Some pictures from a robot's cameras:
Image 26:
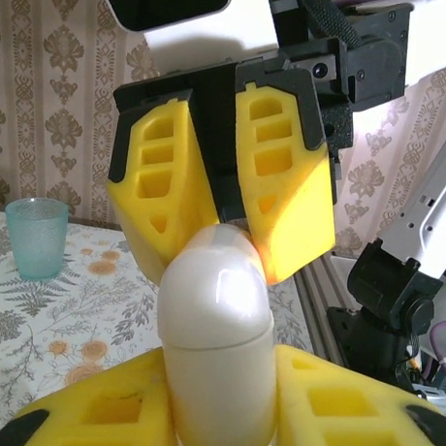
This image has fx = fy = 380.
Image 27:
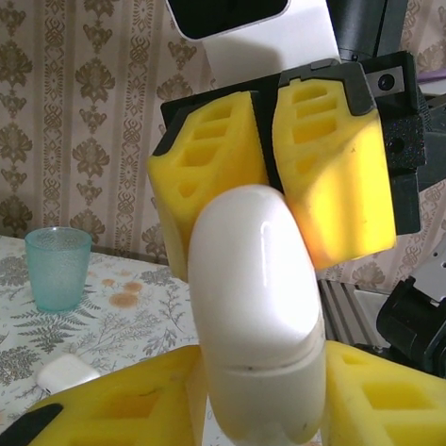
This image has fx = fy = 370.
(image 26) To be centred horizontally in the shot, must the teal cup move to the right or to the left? right
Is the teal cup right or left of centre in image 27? left
